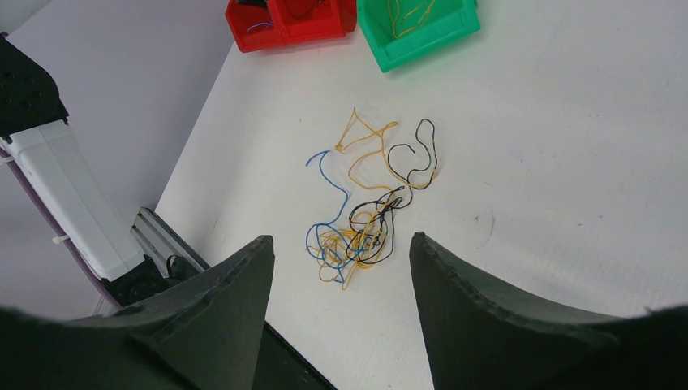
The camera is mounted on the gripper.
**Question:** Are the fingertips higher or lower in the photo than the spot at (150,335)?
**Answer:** In the photo, the fingertips appear higher than the spot at (150,335).

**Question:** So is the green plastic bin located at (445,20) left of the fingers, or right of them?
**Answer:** Pretty sure it's right.

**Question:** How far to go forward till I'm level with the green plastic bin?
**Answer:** The green plastic bin is 12 inches ahead.

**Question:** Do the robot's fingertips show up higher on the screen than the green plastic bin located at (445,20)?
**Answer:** No.

